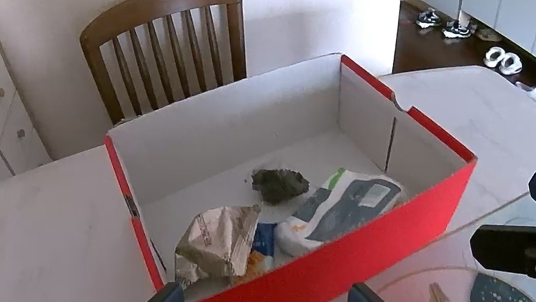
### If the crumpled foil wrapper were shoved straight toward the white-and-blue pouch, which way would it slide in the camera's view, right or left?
right

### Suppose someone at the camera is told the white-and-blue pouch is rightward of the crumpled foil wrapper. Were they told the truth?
yes

